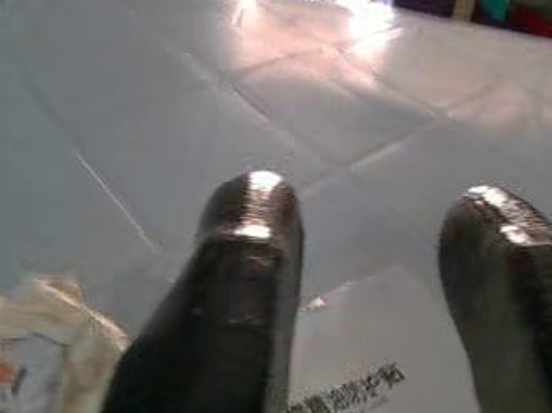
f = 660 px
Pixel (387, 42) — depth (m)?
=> 0.515m
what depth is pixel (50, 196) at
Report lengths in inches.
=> 11.5in
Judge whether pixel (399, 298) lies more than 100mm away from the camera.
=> yep
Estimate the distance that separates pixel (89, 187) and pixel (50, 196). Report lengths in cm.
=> 1.8cm
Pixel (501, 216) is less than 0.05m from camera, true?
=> nope
